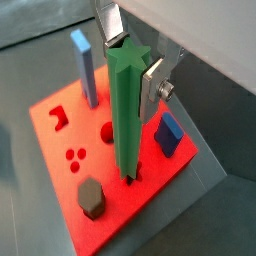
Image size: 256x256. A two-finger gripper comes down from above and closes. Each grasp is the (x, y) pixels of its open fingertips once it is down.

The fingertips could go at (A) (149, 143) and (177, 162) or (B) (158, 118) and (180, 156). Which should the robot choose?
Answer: B

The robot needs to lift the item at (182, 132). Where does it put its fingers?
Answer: [[153, 119], [181, 158]]

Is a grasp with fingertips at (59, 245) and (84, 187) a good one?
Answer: No

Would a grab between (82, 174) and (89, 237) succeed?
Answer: Yes

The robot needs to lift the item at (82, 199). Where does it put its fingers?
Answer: [[76, 217], [108, 185]]

